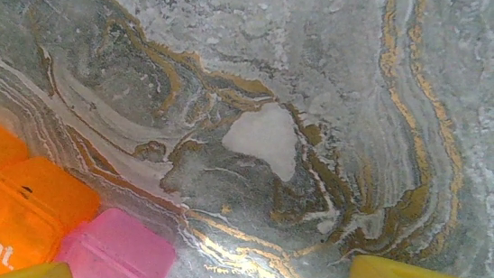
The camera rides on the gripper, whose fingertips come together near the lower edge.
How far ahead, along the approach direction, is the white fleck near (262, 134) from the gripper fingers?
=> 0.7 inches
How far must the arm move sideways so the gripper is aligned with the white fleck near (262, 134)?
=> right 0.6 inches
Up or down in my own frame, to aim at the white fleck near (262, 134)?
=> up
